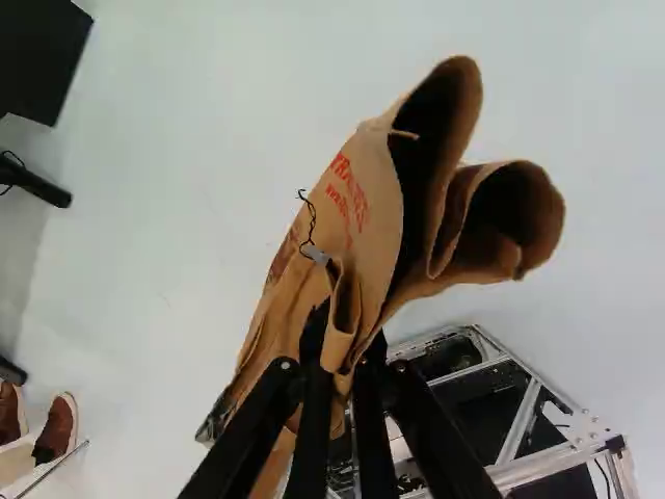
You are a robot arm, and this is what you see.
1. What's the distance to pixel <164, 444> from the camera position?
100.9 cm
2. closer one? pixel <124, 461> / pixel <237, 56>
pixel <237, 56>
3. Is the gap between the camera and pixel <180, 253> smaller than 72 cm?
no
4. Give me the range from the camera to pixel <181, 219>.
92.7 cm
